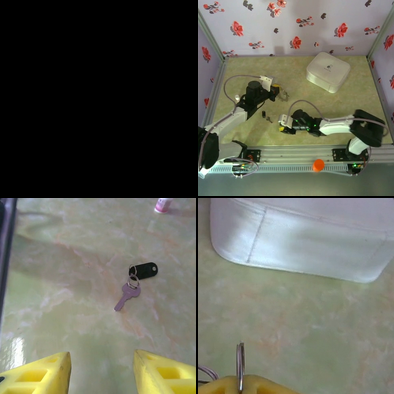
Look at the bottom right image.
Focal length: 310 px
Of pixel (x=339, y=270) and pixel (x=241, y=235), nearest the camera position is pixel (x=241, y=235).
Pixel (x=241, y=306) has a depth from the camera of 14.0 inches.
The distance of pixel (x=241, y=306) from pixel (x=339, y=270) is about 5.9 inches.
